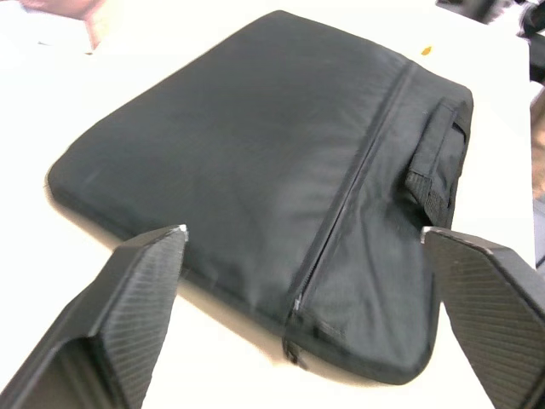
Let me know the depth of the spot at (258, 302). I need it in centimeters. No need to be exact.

21 cm

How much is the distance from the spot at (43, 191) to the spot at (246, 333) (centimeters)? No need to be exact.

19 cm

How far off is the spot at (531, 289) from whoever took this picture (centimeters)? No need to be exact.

6 cm

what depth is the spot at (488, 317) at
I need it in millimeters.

73 mm

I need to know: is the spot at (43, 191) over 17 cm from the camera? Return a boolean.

True

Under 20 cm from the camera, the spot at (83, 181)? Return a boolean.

False

